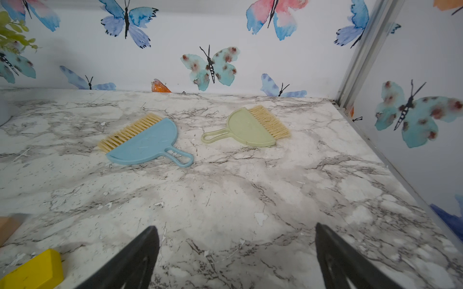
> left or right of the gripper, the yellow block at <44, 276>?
Left!
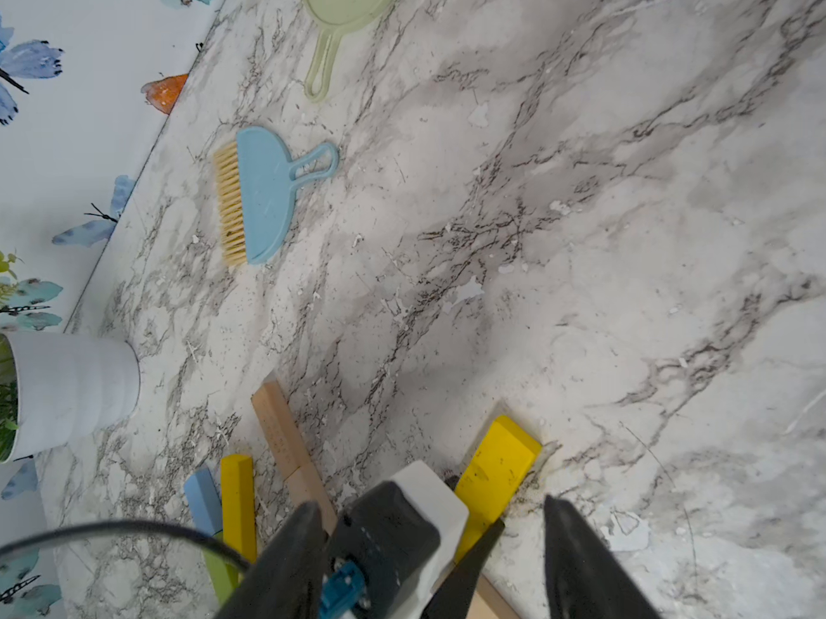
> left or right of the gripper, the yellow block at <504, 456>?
Right!
